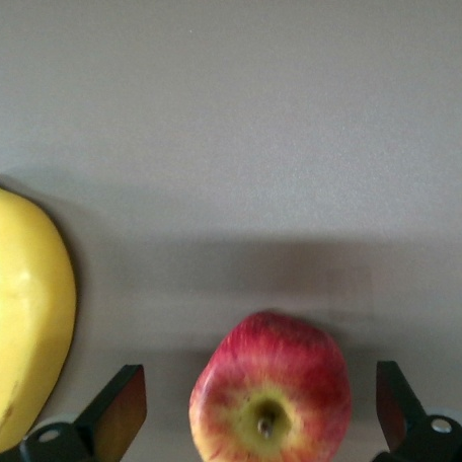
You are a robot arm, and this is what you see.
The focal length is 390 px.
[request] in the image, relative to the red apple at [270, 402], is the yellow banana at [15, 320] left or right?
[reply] left
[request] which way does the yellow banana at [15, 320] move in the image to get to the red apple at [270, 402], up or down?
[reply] down
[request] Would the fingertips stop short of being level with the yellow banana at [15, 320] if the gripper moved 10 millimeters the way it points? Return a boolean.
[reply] True
